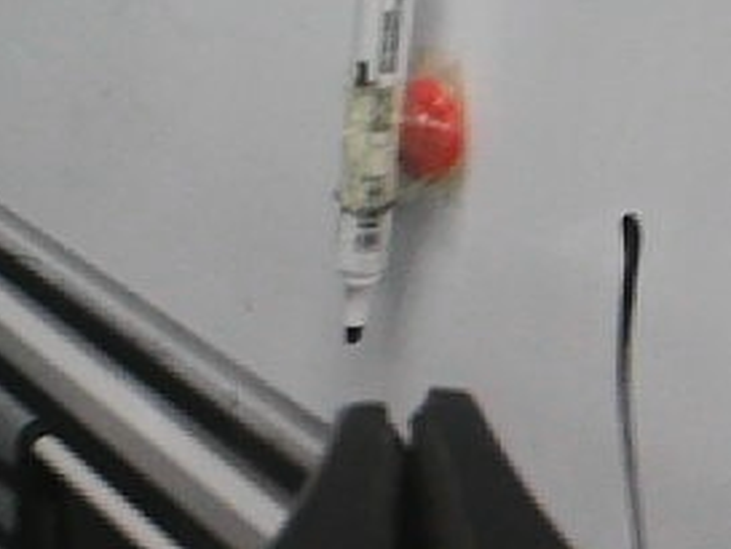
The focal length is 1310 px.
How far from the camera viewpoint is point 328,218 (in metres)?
0.410

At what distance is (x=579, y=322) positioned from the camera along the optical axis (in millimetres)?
342

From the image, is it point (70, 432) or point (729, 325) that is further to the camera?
point (70, 432)

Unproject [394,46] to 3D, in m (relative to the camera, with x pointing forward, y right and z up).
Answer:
(0.339, 0.008, 0.059)

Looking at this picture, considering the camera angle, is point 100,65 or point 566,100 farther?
point 100,65

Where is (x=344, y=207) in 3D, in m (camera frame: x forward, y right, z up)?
(0.364, -0.006, 0.019)

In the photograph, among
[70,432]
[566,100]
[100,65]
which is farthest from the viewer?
[70,432]

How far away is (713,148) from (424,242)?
4.26 inches

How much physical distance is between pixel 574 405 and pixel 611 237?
53 mm

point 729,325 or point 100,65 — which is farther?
point 100,65

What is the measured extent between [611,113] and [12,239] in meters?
0.341

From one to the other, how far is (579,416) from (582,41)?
0.102 m

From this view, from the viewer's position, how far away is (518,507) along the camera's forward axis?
92 mm

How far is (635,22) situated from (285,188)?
0.509 feet

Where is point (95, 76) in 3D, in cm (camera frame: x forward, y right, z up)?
(49.3, -10.2, 7.5)

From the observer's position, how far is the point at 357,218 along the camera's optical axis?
361mm

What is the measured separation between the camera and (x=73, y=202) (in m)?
0.534

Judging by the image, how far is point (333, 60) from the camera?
38.5 cm

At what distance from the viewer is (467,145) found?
13.93 inches

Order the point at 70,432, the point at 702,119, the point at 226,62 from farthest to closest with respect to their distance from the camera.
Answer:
1. the point at 70,432
2. the point at 226,62
3. the point at 702,119

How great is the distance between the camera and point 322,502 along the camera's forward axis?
9.4 cm

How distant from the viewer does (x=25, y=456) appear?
24.66 inches

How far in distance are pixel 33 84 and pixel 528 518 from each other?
47.5 cm
